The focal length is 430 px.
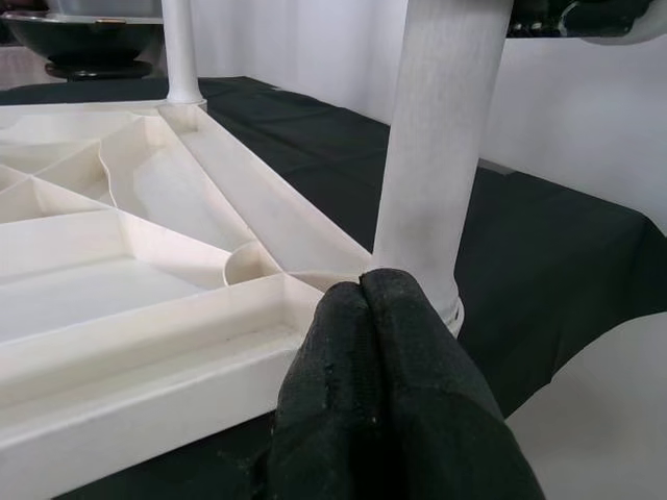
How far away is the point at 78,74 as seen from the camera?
103.7cm

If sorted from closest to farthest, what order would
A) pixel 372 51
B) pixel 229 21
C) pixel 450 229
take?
pixel 450 229 < pixel 372 51 < pixel 229 21

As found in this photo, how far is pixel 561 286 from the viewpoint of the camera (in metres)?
0.316

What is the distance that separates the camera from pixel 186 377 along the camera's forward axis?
0.483 ft

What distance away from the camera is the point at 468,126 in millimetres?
168

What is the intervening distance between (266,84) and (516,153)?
0.525 metres

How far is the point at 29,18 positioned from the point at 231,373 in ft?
3.630

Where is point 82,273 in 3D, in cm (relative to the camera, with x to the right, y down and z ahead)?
(-12.4, 1.1, 20.8)

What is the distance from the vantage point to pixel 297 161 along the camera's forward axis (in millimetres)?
450

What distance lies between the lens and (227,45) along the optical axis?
882 millimetres

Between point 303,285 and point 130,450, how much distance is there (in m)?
0.082

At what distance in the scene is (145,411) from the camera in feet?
0.460

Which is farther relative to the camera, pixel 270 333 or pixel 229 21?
pixel 229 21

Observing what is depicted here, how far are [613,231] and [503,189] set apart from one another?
0.104 m

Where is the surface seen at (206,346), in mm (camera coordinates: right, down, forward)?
(-51, 37, 169)

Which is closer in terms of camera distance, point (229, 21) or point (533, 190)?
point (533, 190)

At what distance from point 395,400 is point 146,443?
120 millimetres

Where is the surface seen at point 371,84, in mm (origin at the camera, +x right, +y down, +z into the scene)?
(52, -258, 667)

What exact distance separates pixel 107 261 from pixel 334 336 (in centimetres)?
18.8

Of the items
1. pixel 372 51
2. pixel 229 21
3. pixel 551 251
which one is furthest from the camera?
pixel 229 21

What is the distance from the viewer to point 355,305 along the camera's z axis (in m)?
0.078

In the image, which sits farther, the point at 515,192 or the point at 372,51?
the point at 372,51

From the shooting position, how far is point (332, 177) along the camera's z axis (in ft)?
1.366
